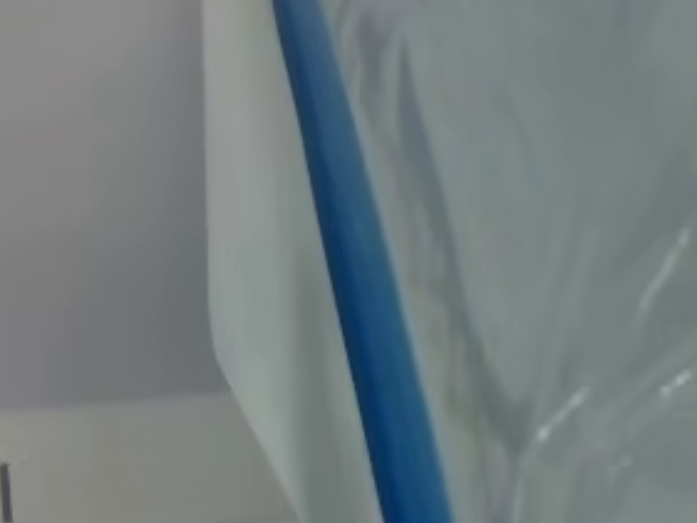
Input: Guess how far pixel (164, 87) is from the lens.
Output: 33.6 inches.
Input: how far away is pixel (147, 60) from the camera in this shot
Output: 33.1 inches.
Input: Where along the depth axis is pixel (189, 184), counting from the camera?
Output: 35.4 inches.
Input: Depth of pixel (112, 214) from the viewer?
Output: 35.3 inches.
Input: the camera and pixel (31, 85) more than 60 inches apart? True or false?
Output: False.
Input: Tell me if pixel (3, 53) is nearer to the camera than 21 inches. True or false?
Output: False.
Input: I'd like the distance from the camera to pixel (110, 85).
Output: 33.2 inches.
